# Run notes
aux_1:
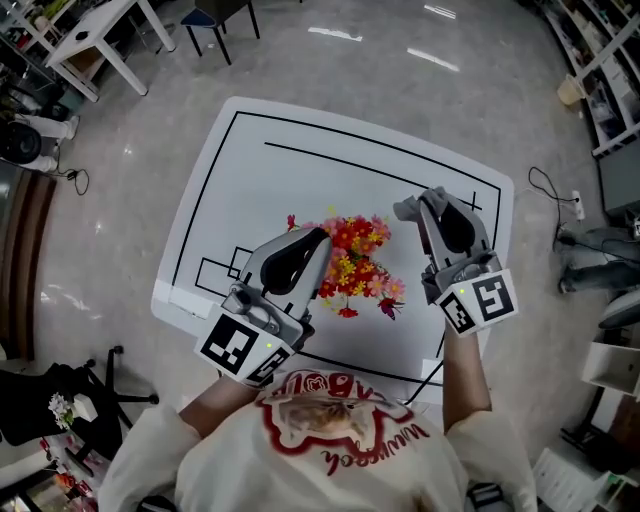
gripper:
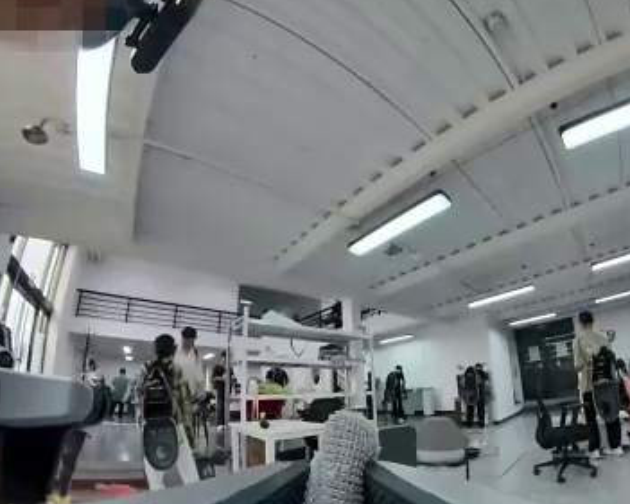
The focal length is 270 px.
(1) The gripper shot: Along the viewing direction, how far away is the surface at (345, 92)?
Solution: approximately 1.87 metres
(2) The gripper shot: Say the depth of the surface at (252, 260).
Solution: approximately 4.06 metres
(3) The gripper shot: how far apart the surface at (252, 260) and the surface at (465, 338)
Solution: approximately 4.10 metres
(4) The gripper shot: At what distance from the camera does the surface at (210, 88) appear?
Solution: approximately 1.81 metres
